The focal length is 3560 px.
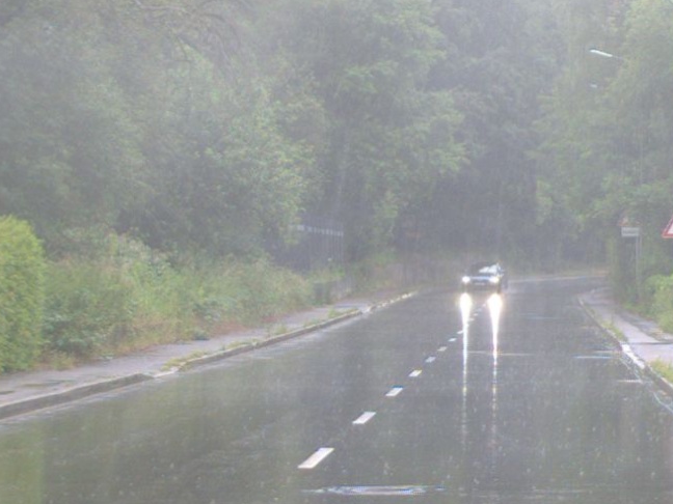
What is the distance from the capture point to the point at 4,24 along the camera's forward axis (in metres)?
66.3

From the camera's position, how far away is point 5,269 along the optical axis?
46654mm

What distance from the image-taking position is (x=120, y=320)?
58737mm

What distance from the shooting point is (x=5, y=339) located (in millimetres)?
46954

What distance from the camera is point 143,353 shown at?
58590mm

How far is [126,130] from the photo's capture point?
6667 centimetres
